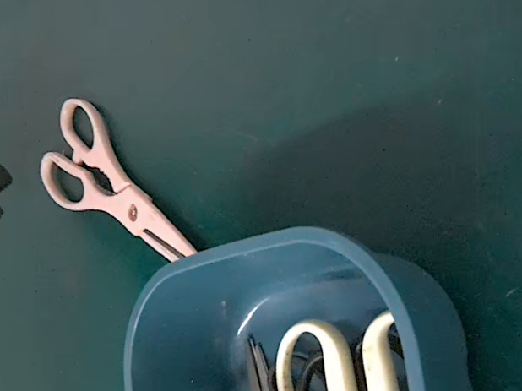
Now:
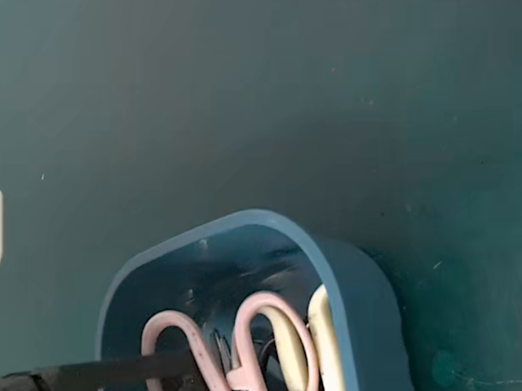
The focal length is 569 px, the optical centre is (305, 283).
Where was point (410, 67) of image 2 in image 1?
[491, 63]
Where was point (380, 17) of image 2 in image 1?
[458, 2]
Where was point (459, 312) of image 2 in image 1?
out of view
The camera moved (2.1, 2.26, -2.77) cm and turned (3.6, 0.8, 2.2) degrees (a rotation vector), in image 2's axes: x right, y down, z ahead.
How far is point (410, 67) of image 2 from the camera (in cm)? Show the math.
Same point in image 1: (491, 63)
Lens distortion: small, but non-square pixels can throw off triangulation
Estimated depth ≈ 26.8 cm
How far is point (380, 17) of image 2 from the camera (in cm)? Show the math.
Same point in image 1: (458, 2)
Lens distortion: small, but non-square pixels can throw off triangulation
Estimated depth ≈ 27.8 cm
